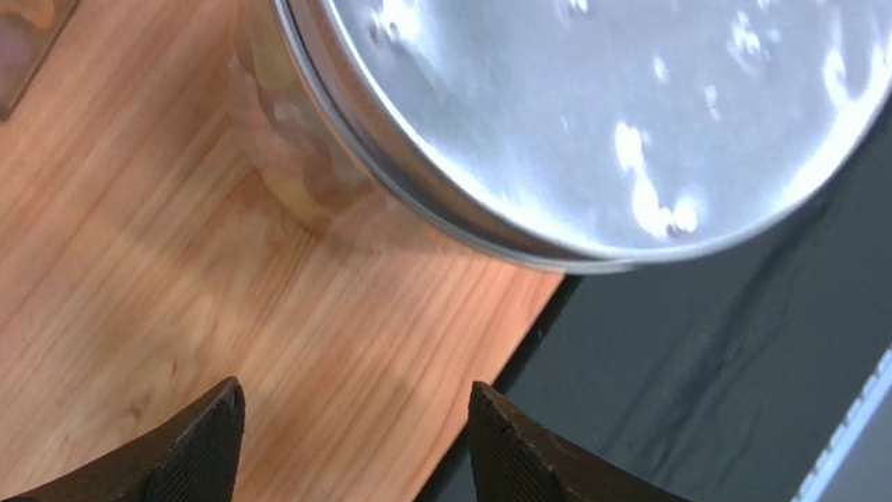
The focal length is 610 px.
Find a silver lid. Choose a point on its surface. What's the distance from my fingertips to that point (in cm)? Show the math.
Where the fingertips would meet: pixel (354, 394), depth ≈ 14.9 cm
Silver lid: pixel (602, 118), depth ≈ 7.0 cm
Forward = object depth - fingertip depth = 7.0 - 14.9 = -7.9 cm
Right of the fingertips ≈ 3.0 cm
Down from the fingertips ≈ -4.2 cm
Straight-line distance = sqrt(forward^2 + right^2 + down^2) = sqrt((-7.9)^2 + 3.0^2 + (-4.2)^2) = 9.4 cm
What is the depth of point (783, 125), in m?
0.075
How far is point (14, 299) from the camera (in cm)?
14.6
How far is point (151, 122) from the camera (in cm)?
14.9
